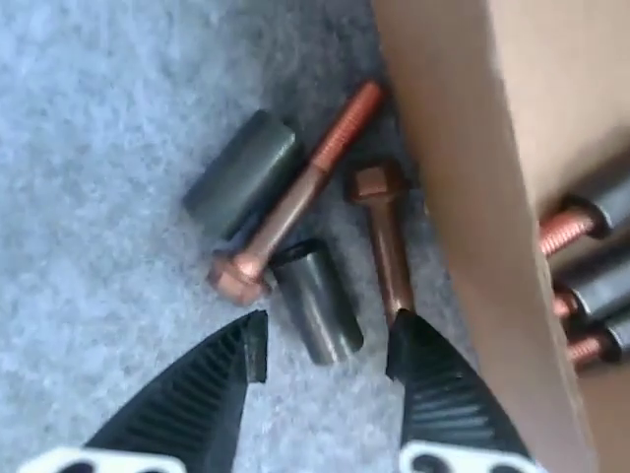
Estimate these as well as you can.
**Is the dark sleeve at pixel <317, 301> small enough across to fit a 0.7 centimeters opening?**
no

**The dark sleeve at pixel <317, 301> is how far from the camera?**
~13 centimeters

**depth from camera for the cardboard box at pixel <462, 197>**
~10 centimeters

